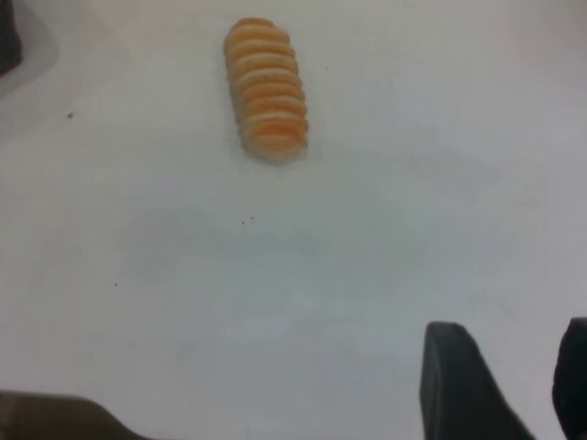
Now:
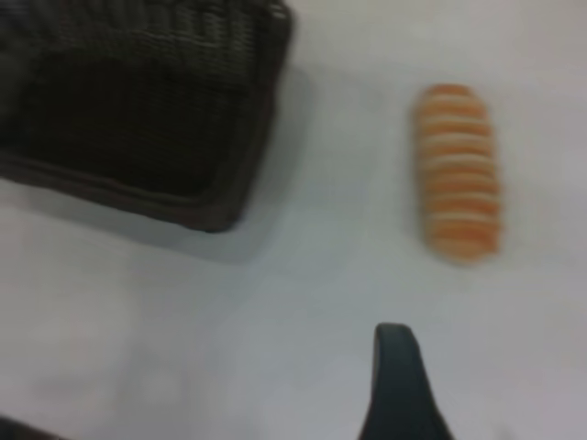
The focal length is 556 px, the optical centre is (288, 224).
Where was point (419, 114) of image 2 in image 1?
[230, 42]
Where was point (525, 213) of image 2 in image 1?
[327, 119]
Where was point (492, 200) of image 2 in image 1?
[299, 103]
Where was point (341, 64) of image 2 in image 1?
[158, 12]
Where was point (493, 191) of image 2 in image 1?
[300, 97]
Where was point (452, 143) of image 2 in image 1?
[260, 61]
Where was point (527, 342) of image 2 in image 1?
[339, 216]
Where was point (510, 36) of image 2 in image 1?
out of view
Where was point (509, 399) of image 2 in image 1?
[330, 260]
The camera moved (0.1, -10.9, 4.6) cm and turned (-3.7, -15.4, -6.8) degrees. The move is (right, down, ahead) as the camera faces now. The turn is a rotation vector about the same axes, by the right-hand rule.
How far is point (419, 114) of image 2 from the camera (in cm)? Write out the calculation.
Same point in image 1: (230, 42)
Lens distortion: small
With the camera's turn undone = (230, 42) rotated by (3.7, 15.4, 6.8) degrees = (406, 2)
Disparity in y = 2 − 114 = -112 px
Pixels from centre = 2 − 224 = -222 px
Depth = (focal length × move down − pixels from centre × move ahead) / disparity = (556 × (-10.9) − (-222) × 4.6) / (-112) = (-6060.4 − (-1021.2)) / (-112) = -5039.2 / (-112) = 45.0 cm
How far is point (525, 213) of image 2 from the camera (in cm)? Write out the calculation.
Same point in image 1: (327, 119)
Lens distortion: small
With the camera's turn undone = (327, 119) rotated by (3.7, 15.4, 6.8) degrees = (501, 89)
Disparity in y = 89 − 213 = -124 px
Pixels from centre = 89 − 224 = -135 px
Depth = (focal length × move down − pixels from centre × move ahead) / disparity = (556 × (-10.9) − (-135) × 4.6) / (-124) = (-6060.4 − (-621)) / (-124) = -5439.4 / (-124) = 43.9 cm
